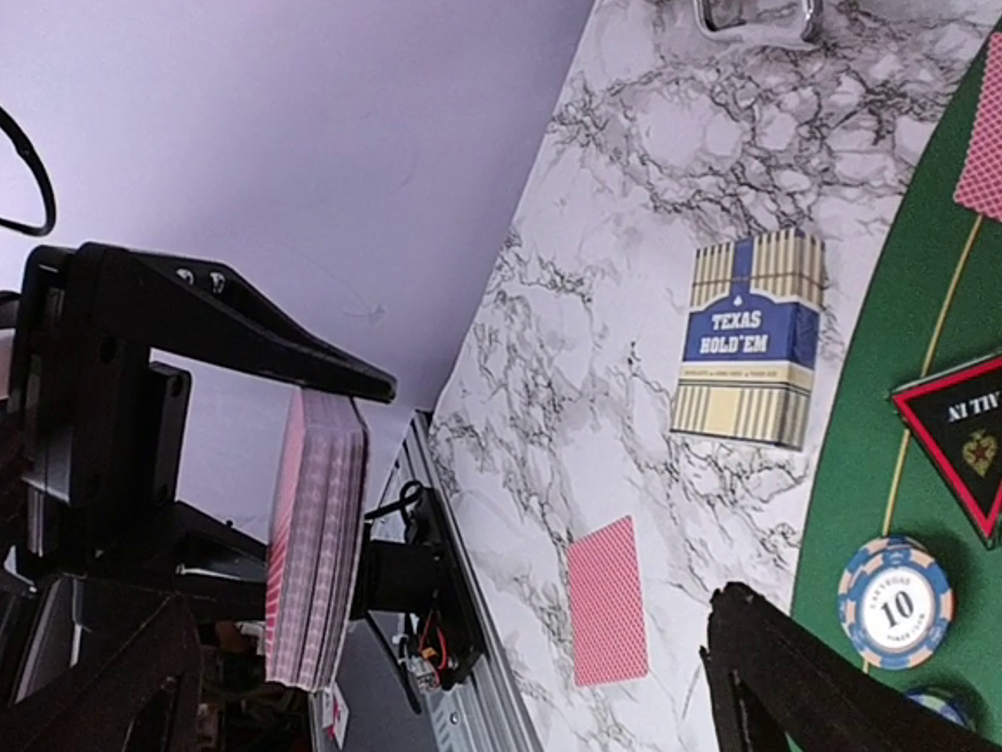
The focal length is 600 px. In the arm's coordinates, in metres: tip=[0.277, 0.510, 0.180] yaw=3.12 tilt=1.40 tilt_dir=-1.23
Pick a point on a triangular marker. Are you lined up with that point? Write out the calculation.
Triangular marker: at (959, 412)
Going straight down, the gripper lands at: (880, 617)
Gap right in the picture ~ 0.051 m
Gap up in the picture ~ 0.048 m
Picture right, in the arm's axes = (cos(yaw), sin(yaw)) = (cos(3.12), sin(3.12)) = (-1.000, 0.022)
Picture up, in the arm's axes = (-sin(yaw), cos(yaw)) = (-0.022, -1.000)
Move = gap right * picture right + gap up * picture up = 0.051 * (-1.000, 0.022) + 0.048 * (-0.022, -1.000) = (-0.052, -0.047) m
Target = tip + move = (0.277, 0.510) + (-0.052, -0.047) = (0.225, 0.463) m
Length of the move = sqrt((-0.052)**2 + (-0.047)**2) = 0.070 m
Lined up (within 0.02 m)? 0.070 >= 0.02, so no
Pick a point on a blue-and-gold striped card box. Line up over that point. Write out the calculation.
Blue-and-gold striped card box: at (751, 344)
Going straight down, the gripper lands at: (880, 617)
Gap right in the picture ~ -0.012 m
Gap up in the picture ~ 0.122 m
Picture right, in the arm's axes = (cos(yaw), sin(yaw)) = (cos(3.12), sin(3.12)) = (-1.000, 0.022)
Picture up, in the arm's axes = (-sin(yaw), cos(yaw)) = (-0.022, -1.000)
Move = gap right * picture right + gap up * picture up = -0.012 * (-1.000, 0.022) + 0.122 * (-0.022, -1.000) = (0.009, -0.122) m
Target = tip + move = (0.277, 0.510) + (0.009, -0.122) = (0.286, 0.388) m
Length of the move = sqrt(0.009**2 + (-0.122)**2) = 0.122 m
Lined up to begin with (within 0.02 m)? 0.122 >= 0.02, so no
